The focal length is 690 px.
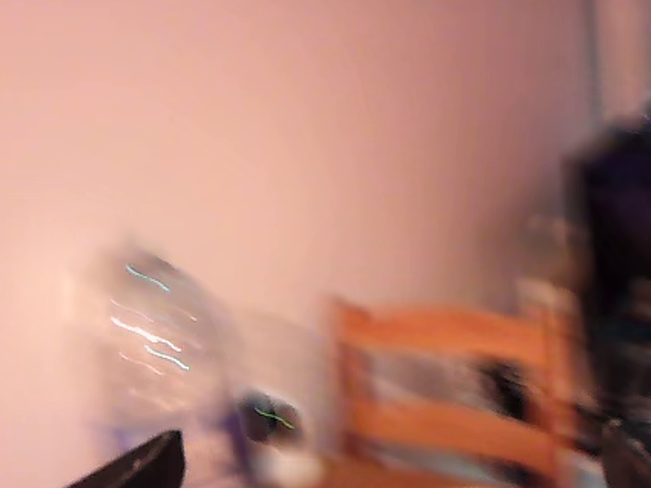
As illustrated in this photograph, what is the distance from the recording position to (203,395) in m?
0.699

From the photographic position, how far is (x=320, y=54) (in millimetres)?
1083

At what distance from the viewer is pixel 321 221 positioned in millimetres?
1072

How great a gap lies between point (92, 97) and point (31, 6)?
0.321 feet

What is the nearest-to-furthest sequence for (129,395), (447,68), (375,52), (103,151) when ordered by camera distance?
(129,395), (103,151), (375,52), (447,68)

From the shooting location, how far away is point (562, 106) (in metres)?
1.958

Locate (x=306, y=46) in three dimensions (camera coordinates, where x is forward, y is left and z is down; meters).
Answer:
(1.055, 0.027, -0.290)

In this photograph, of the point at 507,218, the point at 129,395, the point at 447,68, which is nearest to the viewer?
the point at 129,395

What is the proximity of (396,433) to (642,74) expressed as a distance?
188.7cm

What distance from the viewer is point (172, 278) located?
2.333ft

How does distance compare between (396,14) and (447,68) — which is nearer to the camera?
(396,14)

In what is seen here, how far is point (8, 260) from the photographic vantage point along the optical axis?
67.2cm

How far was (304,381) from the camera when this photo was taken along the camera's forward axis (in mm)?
1042

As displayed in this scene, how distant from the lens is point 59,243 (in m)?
0.714

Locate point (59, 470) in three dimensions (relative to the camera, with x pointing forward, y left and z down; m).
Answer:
(0.706, 0.268, 0.229)

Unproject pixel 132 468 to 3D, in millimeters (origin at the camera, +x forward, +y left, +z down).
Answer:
(112, 31, 36)

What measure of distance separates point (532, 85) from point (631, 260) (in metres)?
1.078

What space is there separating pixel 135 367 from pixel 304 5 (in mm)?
623

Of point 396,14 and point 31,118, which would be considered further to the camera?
point 396,14

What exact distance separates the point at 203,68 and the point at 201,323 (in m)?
0.342

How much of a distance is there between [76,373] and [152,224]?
188 mm

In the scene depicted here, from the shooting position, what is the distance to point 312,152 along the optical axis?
105.6 cm

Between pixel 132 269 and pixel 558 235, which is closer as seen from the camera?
pixel 132 269
